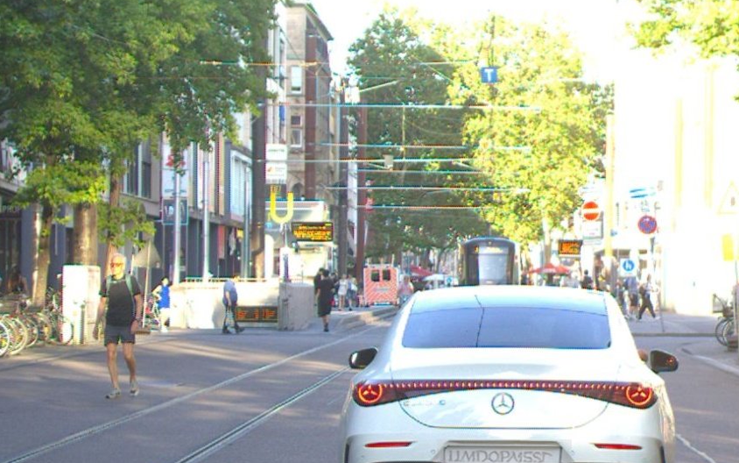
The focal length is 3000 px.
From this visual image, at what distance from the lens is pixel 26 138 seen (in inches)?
2478

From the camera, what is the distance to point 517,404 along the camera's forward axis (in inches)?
594

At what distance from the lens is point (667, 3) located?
60304mm

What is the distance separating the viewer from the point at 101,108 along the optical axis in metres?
59.8

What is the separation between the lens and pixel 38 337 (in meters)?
51.7

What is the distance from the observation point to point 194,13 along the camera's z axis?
62.1 metres

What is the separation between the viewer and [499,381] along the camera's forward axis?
49.7ft

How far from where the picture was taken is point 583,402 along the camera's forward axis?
1506 cm

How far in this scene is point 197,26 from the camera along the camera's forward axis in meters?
61.7
